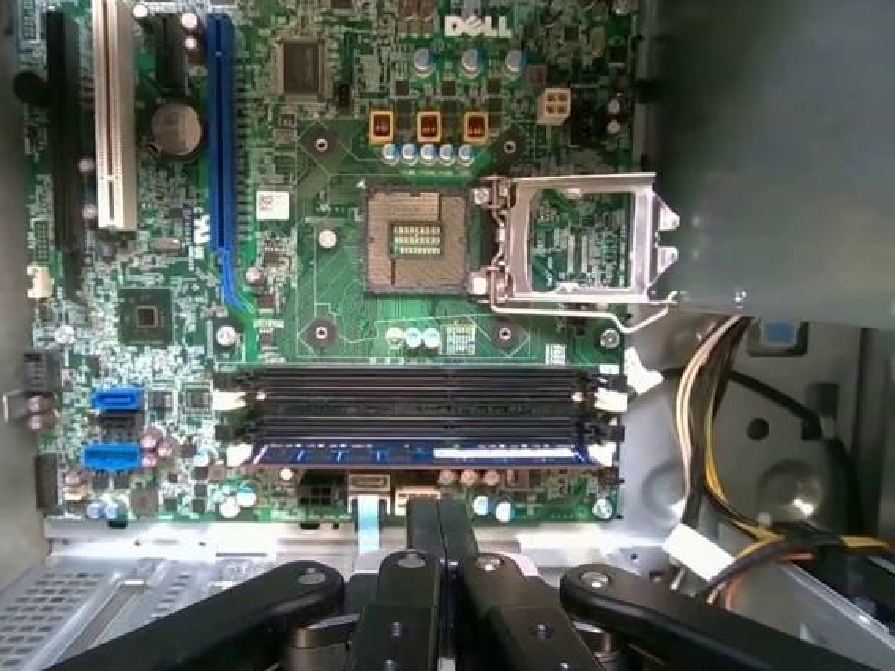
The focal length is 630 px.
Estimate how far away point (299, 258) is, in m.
0.252
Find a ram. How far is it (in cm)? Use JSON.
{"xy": [420, 453], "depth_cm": 24.2}
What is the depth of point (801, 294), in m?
0.160
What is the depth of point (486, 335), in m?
0.256
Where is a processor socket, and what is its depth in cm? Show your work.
Position in the image: (417, 240)
Edge pixels: (366, 241), (466, 241)
Apparent size = 466 - 366 = 100 px
True size ≈ 4.0 cm
Depth = focal length × true size / apparent size = 630 × 4.0 / 100 = 25.2 cm
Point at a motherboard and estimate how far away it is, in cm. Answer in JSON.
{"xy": [343, 302], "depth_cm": 25.4}
